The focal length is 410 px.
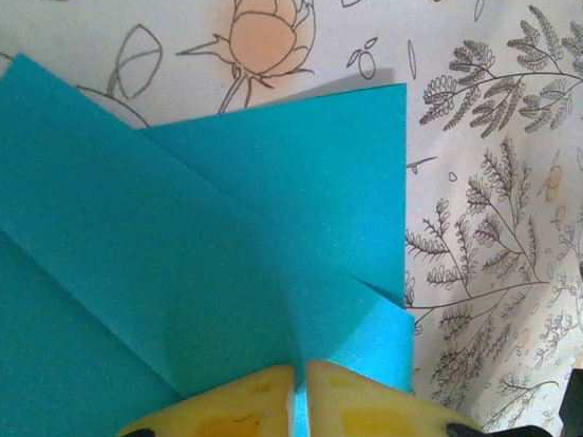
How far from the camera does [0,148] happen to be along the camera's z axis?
52 millimetres

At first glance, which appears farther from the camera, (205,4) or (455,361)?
(455,361)

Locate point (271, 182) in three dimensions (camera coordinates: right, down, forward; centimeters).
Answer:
(-0.4, -0.7, 7.7)

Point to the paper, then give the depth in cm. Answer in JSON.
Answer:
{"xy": [193, 241], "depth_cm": 7.0}

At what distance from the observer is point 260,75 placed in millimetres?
72

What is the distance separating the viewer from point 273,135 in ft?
0.247

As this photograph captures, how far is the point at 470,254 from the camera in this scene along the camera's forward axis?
0.426ft

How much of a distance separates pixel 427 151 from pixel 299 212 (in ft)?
0.141

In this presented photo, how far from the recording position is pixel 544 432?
12.3 centimetres

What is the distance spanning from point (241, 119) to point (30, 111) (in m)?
0.031

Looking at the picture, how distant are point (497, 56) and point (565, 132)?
0.059m

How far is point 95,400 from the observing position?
6.7 centimetres

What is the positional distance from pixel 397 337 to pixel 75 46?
9.6cm

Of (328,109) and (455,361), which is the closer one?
(328,109)

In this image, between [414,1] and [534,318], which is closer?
[414,1]

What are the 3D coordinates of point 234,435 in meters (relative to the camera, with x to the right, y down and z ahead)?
(-0.009, 0.035, 0.065)

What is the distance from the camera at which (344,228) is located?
90 millimetres

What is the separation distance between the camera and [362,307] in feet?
0.323
